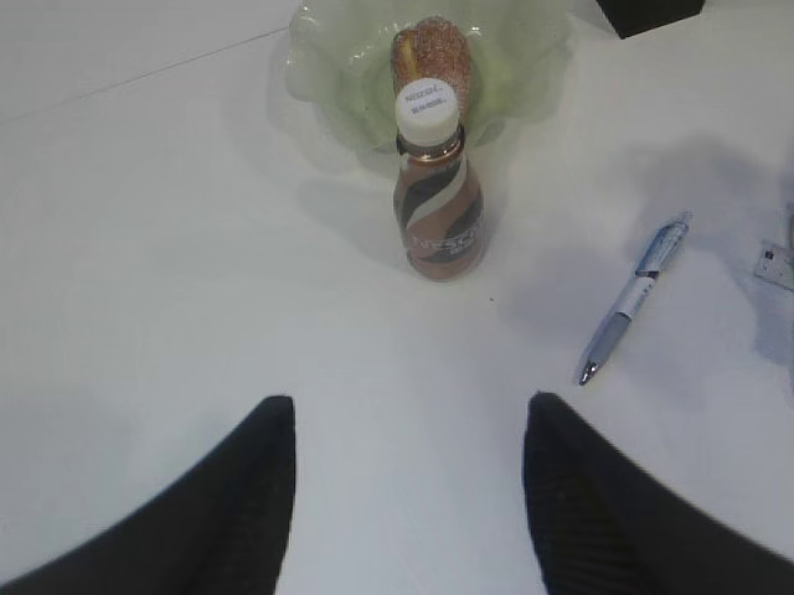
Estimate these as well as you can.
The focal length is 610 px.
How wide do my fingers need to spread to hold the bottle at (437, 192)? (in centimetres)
4.7 centimetres
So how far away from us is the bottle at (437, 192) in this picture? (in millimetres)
345 millimetres
